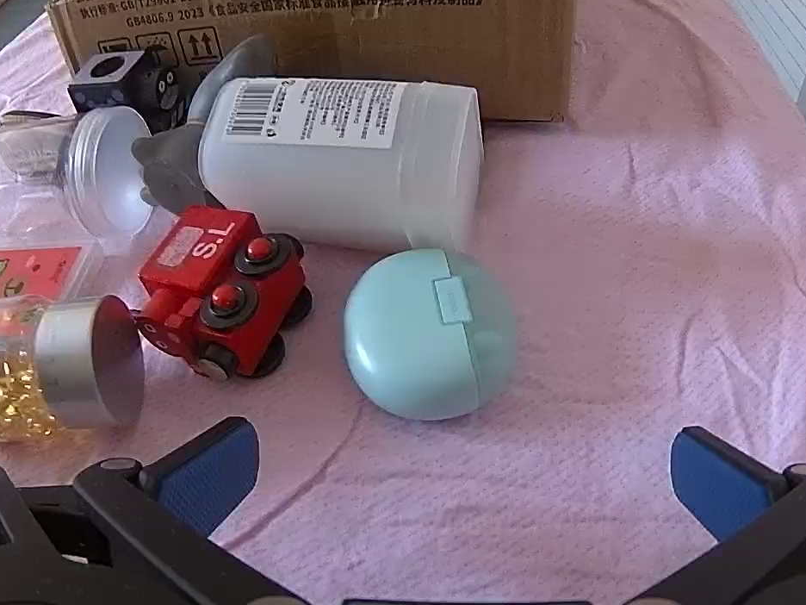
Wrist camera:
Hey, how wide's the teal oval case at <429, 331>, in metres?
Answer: 0.049 m
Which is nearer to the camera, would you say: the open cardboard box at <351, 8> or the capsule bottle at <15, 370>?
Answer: The capsule bottle
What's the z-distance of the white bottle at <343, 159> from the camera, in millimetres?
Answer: 178 mm
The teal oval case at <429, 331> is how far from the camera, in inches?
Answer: 6.9 in
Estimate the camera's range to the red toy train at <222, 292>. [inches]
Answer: 6.9 in
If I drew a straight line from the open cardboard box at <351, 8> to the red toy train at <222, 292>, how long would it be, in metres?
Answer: 0.131 m
